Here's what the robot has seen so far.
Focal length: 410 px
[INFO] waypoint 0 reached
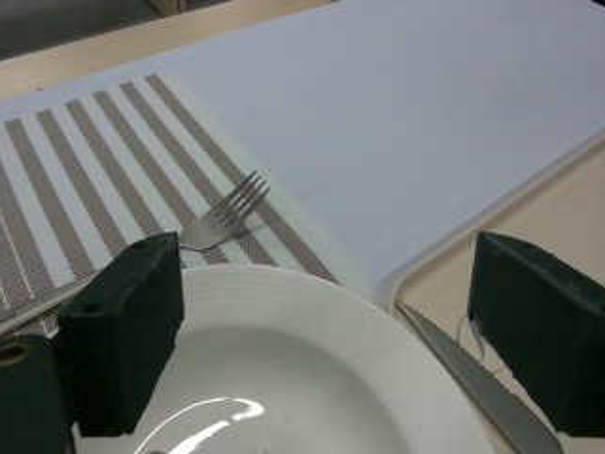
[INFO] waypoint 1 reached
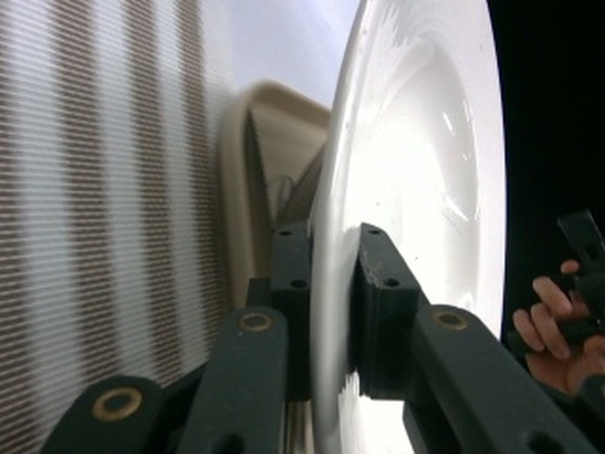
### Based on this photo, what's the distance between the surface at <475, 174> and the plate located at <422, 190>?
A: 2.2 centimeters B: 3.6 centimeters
B

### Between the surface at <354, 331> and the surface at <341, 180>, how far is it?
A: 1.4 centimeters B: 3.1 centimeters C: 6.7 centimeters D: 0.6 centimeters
B

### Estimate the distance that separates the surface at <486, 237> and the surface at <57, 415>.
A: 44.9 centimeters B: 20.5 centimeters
B

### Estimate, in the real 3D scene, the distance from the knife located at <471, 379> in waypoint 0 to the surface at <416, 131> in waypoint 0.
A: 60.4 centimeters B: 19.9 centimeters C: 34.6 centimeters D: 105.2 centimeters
B

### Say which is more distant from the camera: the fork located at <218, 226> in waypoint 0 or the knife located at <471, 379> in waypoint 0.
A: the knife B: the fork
B

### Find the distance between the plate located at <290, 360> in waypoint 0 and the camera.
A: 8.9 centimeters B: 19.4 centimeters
B

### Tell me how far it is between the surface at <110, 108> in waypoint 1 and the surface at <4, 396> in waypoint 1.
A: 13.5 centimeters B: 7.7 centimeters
B

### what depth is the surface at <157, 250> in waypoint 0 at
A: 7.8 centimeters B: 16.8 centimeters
A

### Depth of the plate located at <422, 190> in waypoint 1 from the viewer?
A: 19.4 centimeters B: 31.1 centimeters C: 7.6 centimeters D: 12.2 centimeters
A

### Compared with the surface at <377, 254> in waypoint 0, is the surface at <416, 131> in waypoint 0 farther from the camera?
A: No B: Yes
B

